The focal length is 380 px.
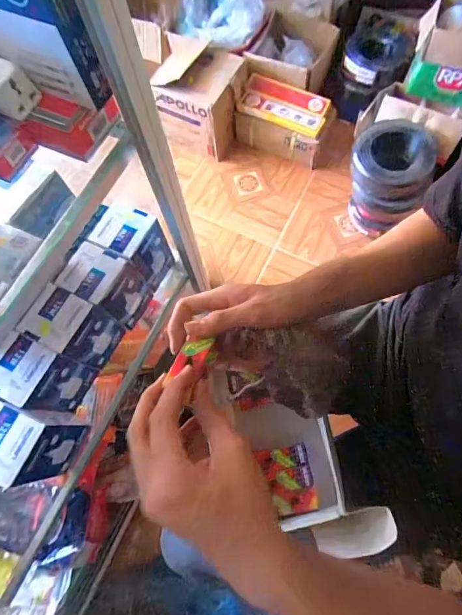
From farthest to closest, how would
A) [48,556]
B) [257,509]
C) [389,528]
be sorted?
1. [48,556]
2. [389,528]
3. [257,509]

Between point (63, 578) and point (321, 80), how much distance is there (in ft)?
5.108

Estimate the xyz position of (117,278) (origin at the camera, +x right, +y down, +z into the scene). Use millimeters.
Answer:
(-177, -50, 609)

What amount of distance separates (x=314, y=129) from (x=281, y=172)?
0.648ft

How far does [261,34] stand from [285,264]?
2.936 ft

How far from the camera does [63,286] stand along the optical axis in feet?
1.953

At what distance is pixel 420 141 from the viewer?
3.301ft

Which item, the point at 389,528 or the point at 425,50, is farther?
the point at 425,50

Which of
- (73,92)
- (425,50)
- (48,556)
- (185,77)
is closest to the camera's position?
(73,92)

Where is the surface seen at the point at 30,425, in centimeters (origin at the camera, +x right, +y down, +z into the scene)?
(-26.7, 15.5, 53.9)

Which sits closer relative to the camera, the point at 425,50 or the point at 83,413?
the point at 83,413

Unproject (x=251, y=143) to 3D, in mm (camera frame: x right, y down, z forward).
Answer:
(82, -625, 1388)

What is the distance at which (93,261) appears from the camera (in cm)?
60.9

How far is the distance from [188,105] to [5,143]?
1.030 m

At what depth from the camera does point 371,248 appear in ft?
1.408

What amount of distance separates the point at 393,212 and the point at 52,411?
98.8 cm

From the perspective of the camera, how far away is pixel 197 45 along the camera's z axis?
4.210 feet

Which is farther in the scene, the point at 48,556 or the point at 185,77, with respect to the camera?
the point at 185,77

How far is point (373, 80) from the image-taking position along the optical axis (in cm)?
130.5

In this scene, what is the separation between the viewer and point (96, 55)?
311mm

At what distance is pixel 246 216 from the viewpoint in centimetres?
133.9

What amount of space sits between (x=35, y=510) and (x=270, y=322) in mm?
772

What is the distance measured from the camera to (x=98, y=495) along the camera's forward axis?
2.947ft
